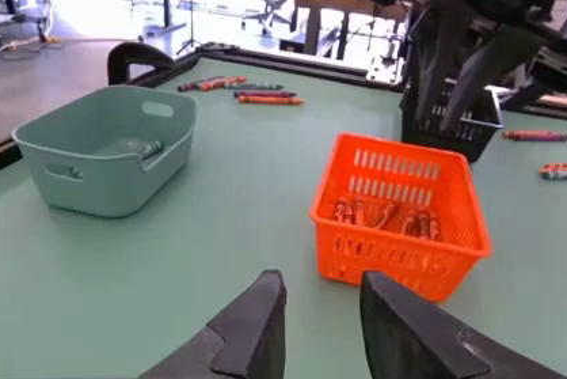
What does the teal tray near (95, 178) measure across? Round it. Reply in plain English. Looks like 17 cm.
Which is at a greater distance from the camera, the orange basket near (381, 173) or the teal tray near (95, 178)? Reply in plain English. The orange basket.
